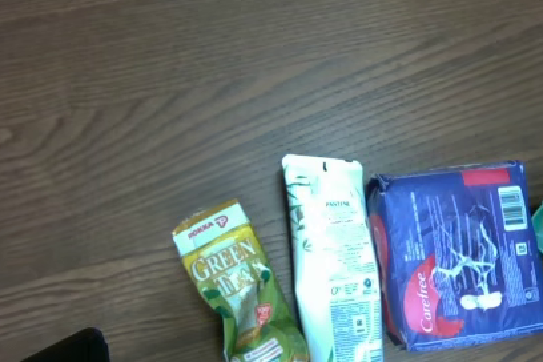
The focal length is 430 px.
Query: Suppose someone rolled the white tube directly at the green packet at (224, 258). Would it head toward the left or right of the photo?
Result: Left.
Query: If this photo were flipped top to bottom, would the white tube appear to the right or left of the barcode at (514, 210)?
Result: Left.
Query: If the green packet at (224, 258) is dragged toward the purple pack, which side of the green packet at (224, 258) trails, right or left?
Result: Left.
